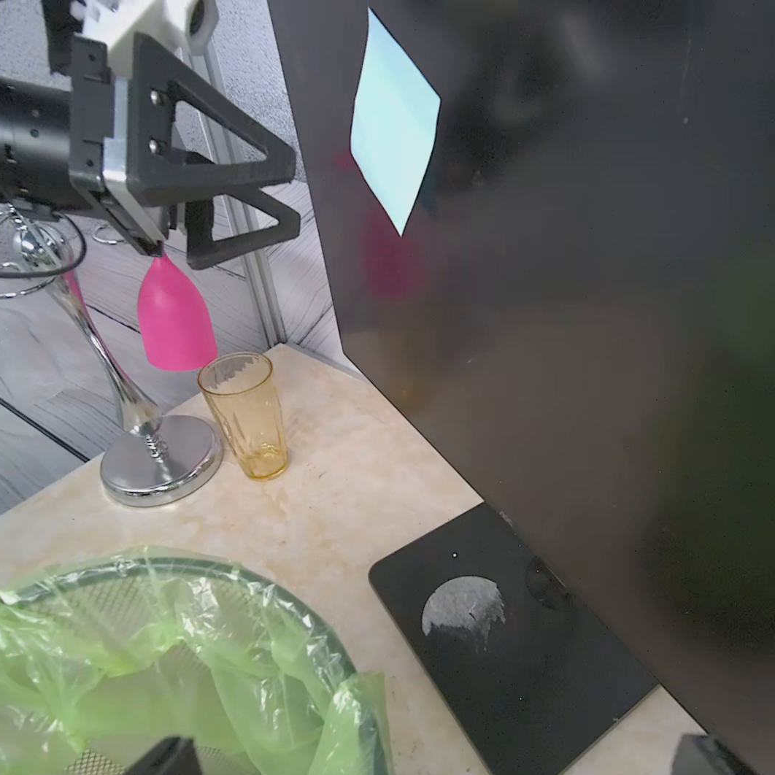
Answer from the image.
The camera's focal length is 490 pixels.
For alignment with the light-blue sticky note, what lateral step should the arm take? Reply in plain English.
Answer:
To be in line with the light-blue sticky note, the fingertips should slide 2.4 cm to the left.
Ignoring left-right and up-down, how far ahead of the fingers along the tool axis is the light-blue sticky note? Reply in plain English.
Answer:
Only counting the approach direction, the light-blue sticky note is forward of the fingertip plane by 23.4 cm.
